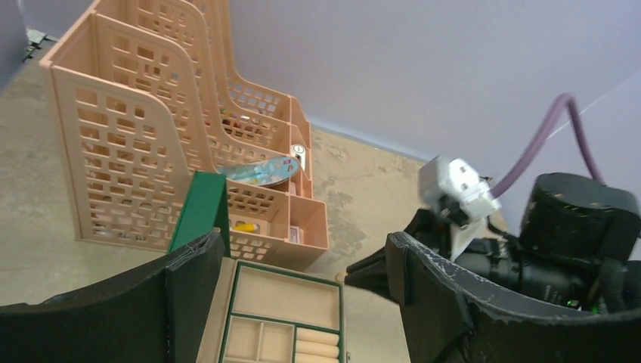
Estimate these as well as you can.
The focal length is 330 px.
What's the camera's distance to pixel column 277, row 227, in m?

roughly 0.515 m

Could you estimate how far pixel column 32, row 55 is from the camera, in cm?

roughly 55.3 cm

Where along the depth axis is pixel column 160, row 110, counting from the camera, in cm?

roughly 26.0 cm

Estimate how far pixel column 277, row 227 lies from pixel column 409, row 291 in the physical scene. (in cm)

roughly 41.1 cm

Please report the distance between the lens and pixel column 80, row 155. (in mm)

roughly 294 mm

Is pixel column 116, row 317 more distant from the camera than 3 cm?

yes

